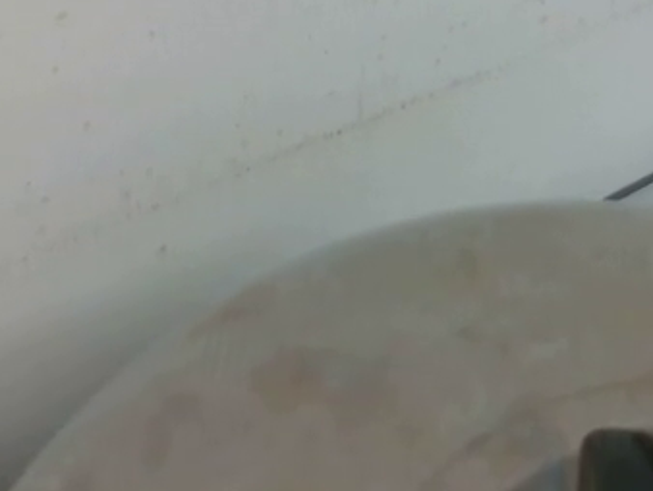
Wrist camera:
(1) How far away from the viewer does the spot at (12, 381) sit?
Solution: 35 cm
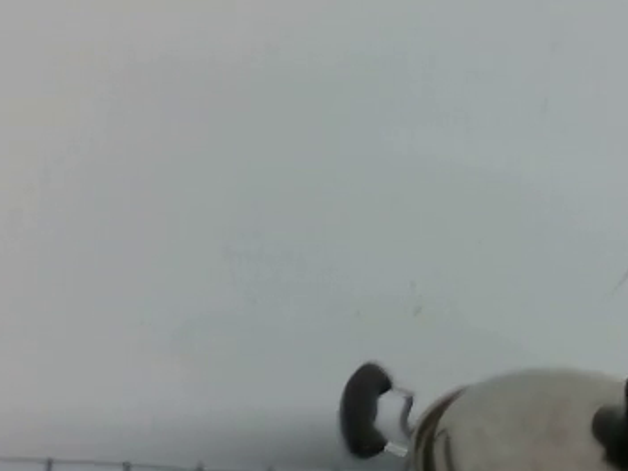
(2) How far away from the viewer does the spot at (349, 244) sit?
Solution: 70 cm
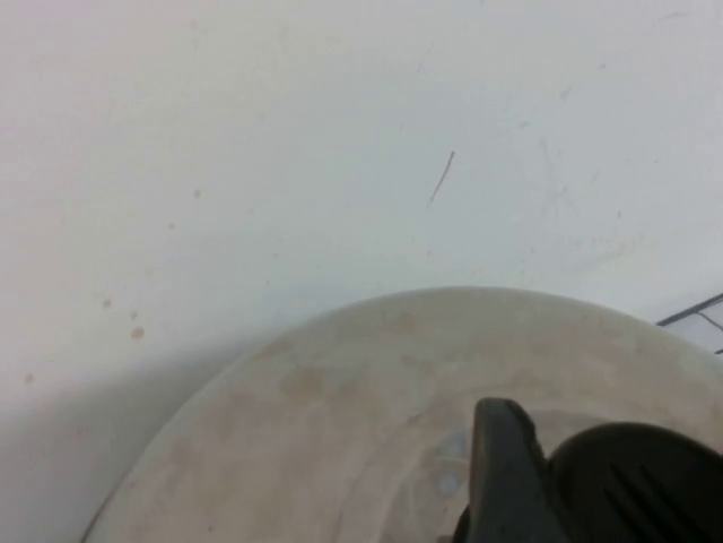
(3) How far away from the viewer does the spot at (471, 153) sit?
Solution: 34 cm
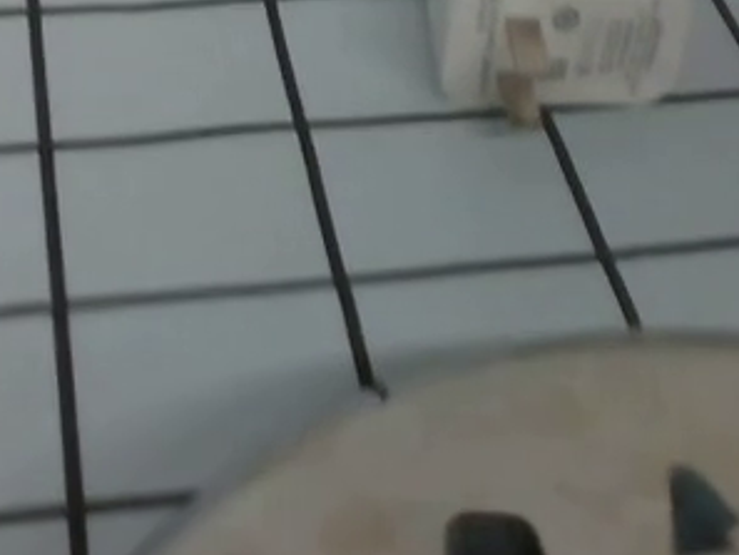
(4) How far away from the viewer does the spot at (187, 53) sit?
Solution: 31 cm
